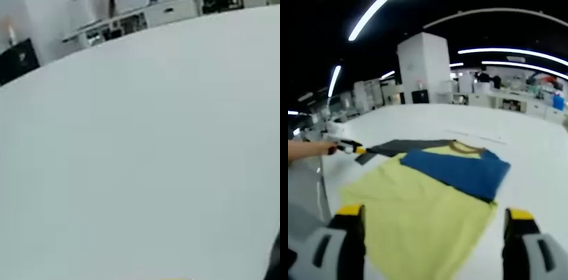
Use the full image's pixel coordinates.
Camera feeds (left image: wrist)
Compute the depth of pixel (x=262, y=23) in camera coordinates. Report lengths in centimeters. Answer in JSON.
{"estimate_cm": 59.5}
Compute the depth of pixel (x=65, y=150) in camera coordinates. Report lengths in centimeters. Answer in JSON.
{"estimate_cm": 34.5}
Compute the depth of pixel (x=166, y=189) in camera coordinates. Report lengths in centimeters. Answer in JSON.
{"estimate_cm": 21.4}
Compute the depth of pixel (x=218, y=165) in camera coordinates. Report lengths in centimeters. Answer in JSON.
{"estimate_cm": 21.6}
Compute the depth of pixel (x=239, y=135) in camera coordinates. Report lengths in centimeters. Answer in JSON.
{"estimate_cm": 23.9}
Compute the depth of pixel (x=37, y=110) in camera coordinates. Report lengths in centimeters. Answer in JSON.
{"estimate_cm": 55.5}
